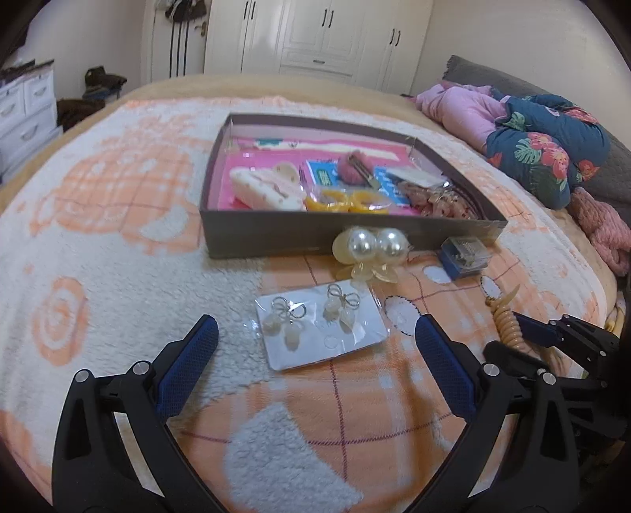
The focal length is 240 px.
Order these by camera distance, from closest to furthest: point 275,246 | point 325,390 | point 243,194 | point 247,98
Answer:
1. point 325,390
2. point 275,246
3. point 243,194
4. point 247,98

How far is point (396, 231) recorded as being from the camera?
147mm

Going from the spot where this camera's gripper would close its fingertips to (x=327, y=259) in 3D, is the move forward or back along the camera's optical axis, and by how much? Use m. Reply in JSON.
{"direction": "forward", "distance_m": 0.036}

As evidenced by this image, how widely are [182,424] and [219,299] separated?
2.85 inches

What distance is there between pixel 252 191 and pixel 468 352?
0.165 meters

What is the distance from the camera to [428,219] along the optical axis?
0.551ft

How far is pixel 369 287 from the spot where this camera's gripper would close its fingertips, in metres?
0.035

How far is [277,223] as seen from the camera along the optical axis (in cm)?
14.1

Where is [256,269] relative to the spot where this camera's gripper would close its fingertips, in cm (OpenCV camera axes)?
(-3.6, -2.4, 1.8)

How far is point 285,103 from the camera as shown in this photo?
1.552 ft

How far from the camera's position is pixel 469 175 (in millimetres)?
394

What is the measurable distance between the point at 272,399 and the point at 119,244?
152 millimetres

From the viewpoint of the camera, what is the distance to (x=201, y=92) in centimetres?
56.7

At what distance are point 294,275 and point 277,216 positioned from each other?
3.8 cm

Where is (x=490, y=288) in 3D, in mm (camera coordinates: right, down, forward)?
(160, 34, 178)

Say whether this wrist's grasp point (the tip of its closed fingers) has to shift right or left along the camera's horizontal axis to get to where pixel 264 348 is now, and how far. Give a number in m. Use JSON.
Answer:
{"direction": "left", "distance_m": 0.025}

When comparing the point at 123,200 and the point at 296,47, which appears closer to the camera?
the point at 123,200

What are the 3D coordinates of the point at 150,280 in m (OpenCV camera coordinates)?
(-0.101, 0.018, 0.125)

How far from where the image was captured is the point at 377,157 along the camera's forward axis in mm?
335

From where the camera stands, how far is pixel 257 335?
0.116m

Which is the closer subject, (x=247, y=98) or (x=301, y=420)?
(x=301, y=420)

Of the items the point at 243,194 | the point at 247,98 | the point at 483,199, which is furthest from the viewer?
the point at 247,98

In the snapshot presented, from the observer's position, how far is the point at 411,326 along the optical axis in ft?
0.452

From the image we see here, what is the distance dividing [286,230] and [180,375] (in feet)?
0.333

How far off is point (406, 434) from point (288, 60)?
277.1cm

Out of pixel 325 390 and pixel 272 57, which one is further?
pixel 272 57

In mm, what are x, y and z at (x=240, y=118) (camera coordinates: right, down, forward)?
(-100, -178, 280)
